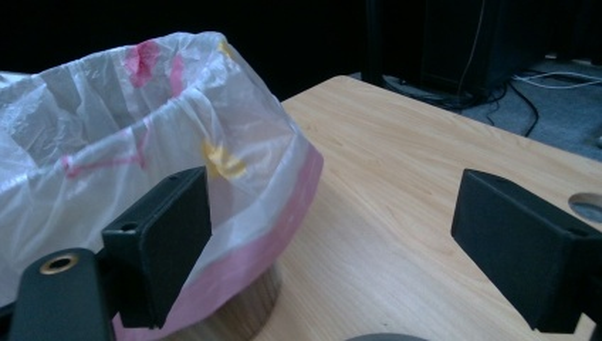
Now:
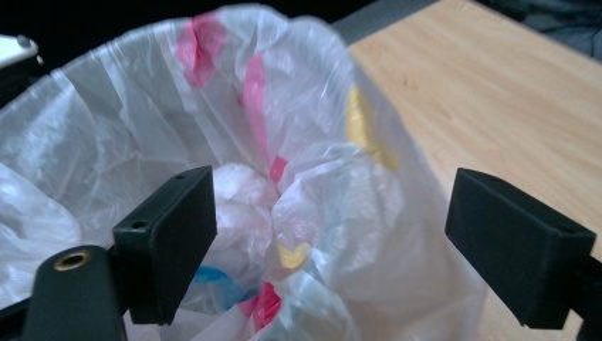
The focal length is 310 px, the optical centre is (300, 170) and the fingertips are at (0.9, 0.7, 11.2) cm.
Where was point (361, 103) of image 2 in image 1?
[224, 47]
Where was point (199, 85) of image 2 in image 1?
[140, 86]
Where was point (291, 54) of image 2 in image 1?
[197, 49]
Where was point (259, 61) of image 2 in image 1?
[179, 57]
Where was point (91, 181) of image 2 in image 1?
[50, 148]
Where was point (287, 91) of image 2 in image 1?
[195, 67]
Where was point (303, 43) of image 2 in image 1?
[203, 41]
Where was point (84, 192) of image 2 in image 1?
[44, 155]
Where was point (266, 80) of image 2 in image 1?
[183, 66]
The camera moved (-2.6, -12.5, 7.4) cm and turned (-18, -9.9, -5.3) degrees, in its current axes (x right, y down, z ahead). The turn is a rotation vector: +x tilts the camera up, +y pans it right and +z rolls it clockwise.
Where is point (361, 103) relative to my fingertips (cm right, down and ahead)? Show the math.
Match in image 1: (224, 47)
Lens distortion: small
Without the rotation = (224, 47) rotated by (18, 9.9, 5.3) degrees = (288, -87)
Disparity in y = -87 − 103 = -190 px
Pixels from centre = -87 − 170 = -257 px
Depth = (focal length × move down − pixels from centre × move ahead) / disparity = (310 × (-12.5) − (-257) × 7.4) / (-190) = (-3875 − (-1901.8)) / (-190) = -1973.2 / (-190) = 10.4 cm
Right of the camera = (x − centre x) × depth / focal length = (361 − 300) × 10.4 / 310 = 2.0 cm
Down from the camera = (y − centre y) × depth / focal length = (103 − 170) × 10.4 / 310 = -2.2 cm
Offset = (right, down, depth) − fingertips = (2.0, -2.2, 10.4) − (0.9, 0.7, 11.2) = (1.1, -2.9, -0.8) cm
If I closed now, would that point be between the fingertips? no
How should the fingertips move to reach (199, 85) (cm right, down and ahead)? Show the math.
Match in image 1: (140, 86)
Lens distortion: small
Without the rotation = (140, 86) rotated by (18, 9.9, 5.3) degrees = (198, -35)
Disparity in y = -35 − 85 = -120 px
Pixels from centre = -35 − 170 = -205 px
Depth = (focal length × move down − pixels from centre × move ahead) / disparity = (310 × (-12.5) − (-205) × 7.4) / (-120) = (-3875 − (-1517)) / (-120) = -2358 / (-120) = 19.6 cm
Right of the camera = (x − centre x) × depth / focal length = (199 − 300) × 19.6 / 310 = -6.4 cm
Down from the camera = (y − centre y) × depth / focal length = (85 − 170) × 19.6 / 310 = -5.4 cm
Offset = (right, down, depth) − fingertips = (-6.4, -5.4, 19.6) − (0.9, 0.7, 11.2) = (-7.3, -6.1, 8.4) cm
If I closed now, would that point be between the fingertips? no
